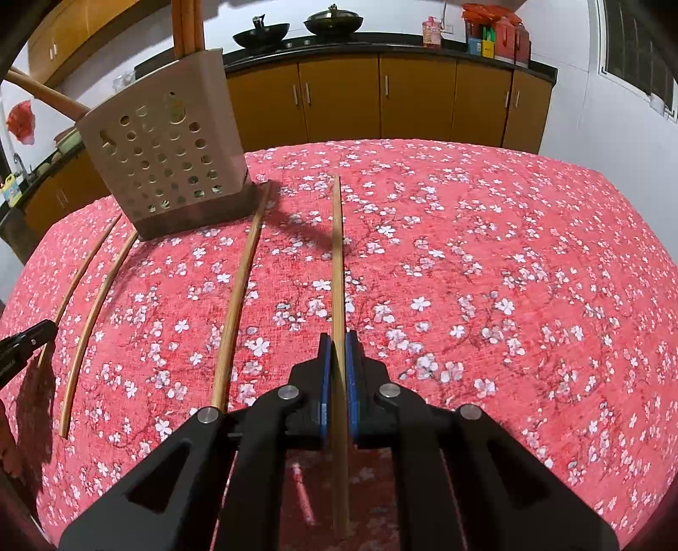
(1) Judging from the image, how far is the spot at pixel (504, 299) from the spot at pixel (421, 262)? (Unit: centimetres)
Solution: Estimated: 6.1 centimetres.
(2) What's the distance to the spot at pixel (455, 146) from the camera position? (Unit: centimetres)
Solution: 29.6 centimetres from the camera.
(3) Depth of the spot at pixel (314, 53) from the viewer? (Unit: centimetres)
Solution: About 87.0 centimetres.
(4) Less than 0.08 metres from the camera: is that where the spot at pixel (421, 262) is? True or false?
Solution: False.
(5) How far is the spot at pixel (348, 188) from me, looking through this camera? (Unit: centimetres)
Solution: About 22.8 centimetres from the camera.
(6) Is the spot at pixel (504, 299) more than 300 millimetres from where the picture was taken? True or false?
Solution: False.
